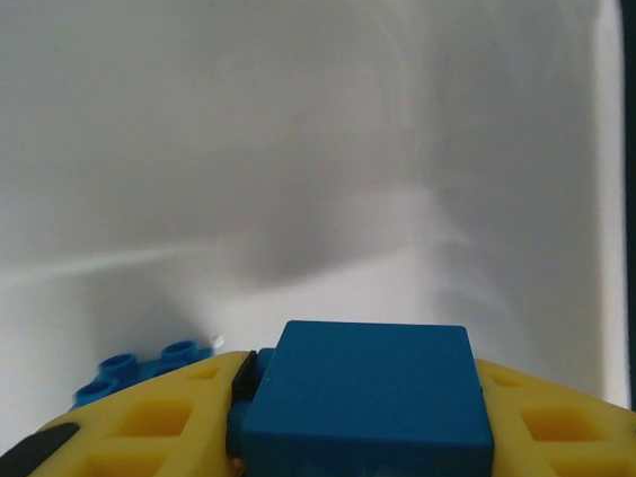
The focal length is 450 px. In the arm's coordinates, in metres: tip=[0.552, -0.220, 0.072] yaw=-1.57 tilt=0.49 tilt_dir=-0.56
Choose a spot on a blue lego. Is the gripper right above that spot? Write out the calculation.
Blue lego: at (367, 389)
Spot straight below the gripper: (357, 379)
Offset right in the image ≈ -0.003 m
Offset up in the image ≈ 0.006 m (measured parallel to the ground, though from here the point appears below the landing spot)
Image right, in the arm's axes = (cos(yaw), sin(yaw)) = (cos(-1.57), sin(-1.57)) = (0.001, -1.000)
Image up, in the arm's axes = (-sin(yaw), cos(yaw)) = (1.000, 0.001)
Move = offset right × image right + offset up × image up = -0.003 × (0.001, -1.000) + 0.006 × (1.000, 0.001) = (0.006, 0.003) m
Target = tip + move = (0.552, -0.220) + (0.006, 0.003) = (0.558, -0.217) m
Distance to move = √(0.006² + 0.003²) = 0.007 m
Lined up (within 0.02 m)? 0.007 < 0.02, so yes
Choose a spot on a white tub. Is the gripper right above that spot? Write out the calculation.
White tub: at (338, 113)
Spot straight below the gripper: (357, 379)
Offset right in the image ≈ 0.006 m (measured parallel to the ground, though from here the point appears left of the landing spot)
Offset up in the image ≈ 0.063 m
Image right, in the arm's axes = (cos(yaw), sin(yaw)) = (cos(-1.57), sin(-1.57)) = (0.001, -1.000)
Image up, in the arm's axes = (-sin(yaw), cos(yaw)) = (1.000, 0.001)
Move = offset right × image right + offset up × image up = 0.006 × (0.001, -1.000) + 0.063 × (1.000, 0.001) = (0.063, -0.006) m
Target = tip + move = (0.552, -0.220) + (0.063, -0.006) = (0.615, -0.226) m
Distance to move = √(0.063² + (-0.006)²) = 0.063 m
Lined up (within 0.02 m)? 0.063 ≥ 0.02, so no
